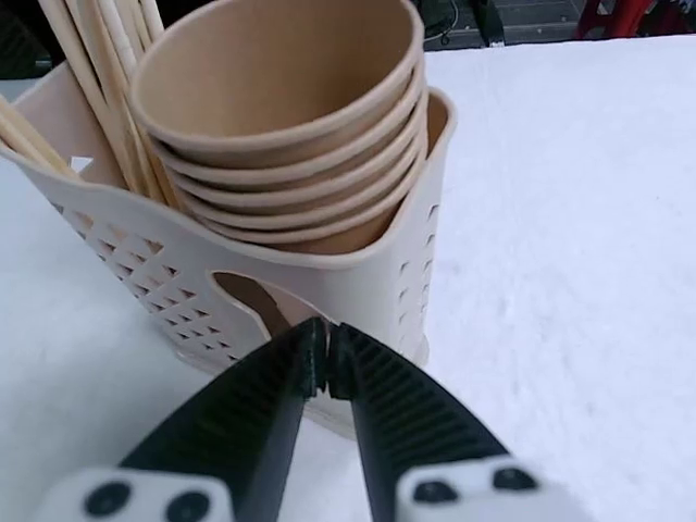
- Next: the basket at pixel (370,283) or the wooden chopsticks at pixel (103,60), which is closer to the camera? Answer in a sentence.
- The nearer one is the basket.
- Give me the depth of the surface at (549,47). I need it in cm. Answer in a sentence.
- It's roughly 42.8 cm from the lens.
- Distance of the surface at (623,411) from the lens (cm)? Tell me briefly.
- Depth: 24.2 cm.
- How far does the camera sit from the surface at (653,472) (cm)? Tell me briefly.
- 22.6 cm or so.
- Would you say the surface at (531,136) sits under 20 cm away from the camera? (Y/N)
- N
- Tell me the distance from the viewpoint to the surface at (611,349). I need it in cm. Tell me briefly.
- Around 26.1 cm.
